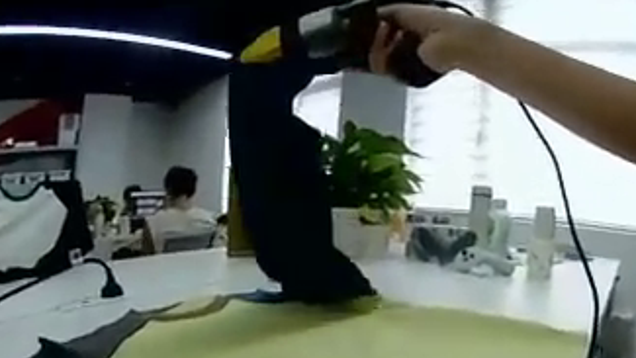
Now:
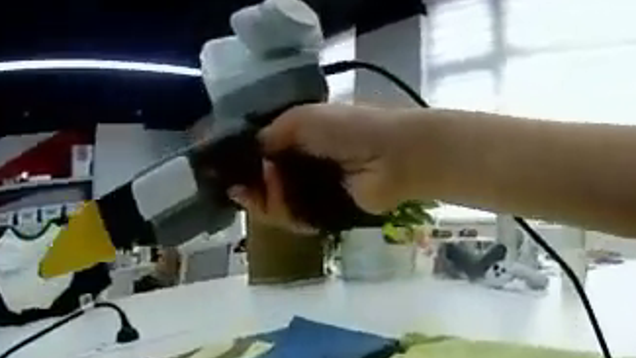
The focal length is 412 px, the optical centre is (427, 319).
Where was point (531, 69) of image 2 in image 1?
hidden
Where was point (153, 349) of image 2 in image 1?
[137, 302]
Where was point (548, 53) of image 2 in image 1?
hidden
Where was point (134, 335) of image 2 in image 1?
[118, 291]
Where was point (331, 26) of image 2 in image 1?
hidden
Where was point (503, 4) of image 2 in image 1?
[498, 2]
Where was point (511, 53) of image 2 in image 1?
hidden
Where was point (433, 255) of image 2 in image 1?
[406, 240]
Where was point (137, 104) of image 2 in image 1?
[126, 77]
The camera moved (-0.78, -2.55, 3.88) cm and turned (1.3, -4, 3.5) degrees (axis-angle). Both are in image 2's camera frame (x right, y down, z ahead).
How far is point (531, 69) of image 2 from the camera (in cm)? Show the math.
In image 1: hidden, so can't triangulate
Depth ≈ 219.8 cm
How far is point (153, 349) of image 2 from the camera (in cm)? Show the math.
In image 1: (137, 302)
Lens distortion: too large to triangulate
Depth ≈ 43.8 cm
